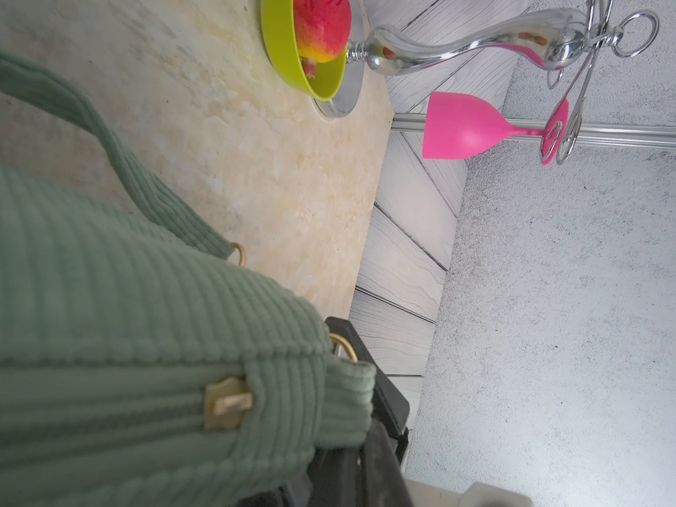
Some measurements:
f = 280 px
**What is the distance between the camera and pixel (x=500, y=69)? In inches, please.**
About 21.7 in.

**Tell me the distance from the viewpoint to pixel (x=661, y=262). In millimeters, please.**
About 559 mm.

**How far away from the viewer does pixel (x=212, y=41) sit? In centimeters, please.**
About 23.7 cm.

